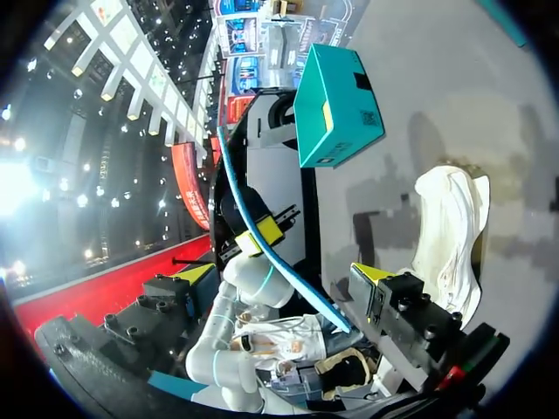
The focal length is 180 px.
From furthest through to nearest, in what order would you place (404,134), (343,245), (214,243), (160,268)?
(160,268)
(214,243)
(343,245)
(404,134)

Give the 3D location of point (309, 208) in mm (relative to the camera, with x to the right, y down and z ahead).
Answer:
(394, 106, 2788)

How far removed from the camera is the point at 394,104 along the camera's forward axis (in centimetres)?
31.8

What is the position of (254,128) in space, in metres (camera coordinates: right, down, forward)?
(-0.452, -1.131, 2.720)

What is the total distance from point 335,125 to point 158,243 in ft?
20.487

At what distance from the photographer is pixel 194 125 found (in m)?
5.949

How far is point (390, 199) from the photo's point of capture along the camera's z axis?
387 mm

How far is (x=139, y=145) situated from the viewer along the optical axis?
4.191m

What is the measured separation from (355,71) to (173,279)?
0.555 m

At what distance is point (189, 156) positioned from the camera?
5.411 m

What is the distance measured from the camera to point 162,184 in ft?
16.976

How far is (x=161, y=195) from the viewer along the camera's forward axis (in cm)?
513.1

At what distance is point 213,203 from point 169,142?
4.558 metres

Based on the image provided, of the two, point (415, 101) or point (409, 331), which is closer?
point (409, 331)

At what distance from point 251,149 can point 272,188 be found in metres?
0.668

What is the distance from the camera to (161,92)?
453.3cm

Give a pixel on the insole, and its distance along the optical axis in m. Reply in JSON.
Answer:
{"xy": [263, 240], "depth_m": 0.154}

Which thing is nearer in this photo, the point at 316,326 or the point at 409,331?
the point at 409,331
